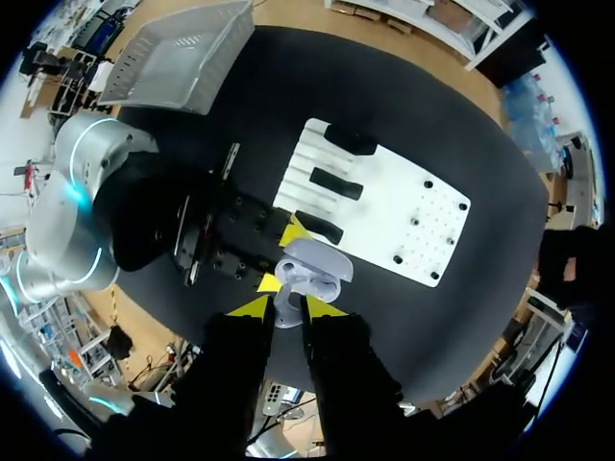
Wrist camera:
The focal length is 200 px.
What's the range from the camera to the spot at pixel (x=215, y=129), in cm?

28.6

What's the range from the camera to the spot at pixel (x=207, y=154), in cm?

29.3

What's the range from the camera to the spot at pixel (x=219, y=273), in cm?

31.4

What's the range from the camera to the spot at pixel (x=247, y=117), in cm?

27.8

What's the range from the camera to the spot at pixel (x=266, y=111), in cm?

27.3

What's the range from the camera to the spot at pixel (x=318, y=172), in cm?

24.6

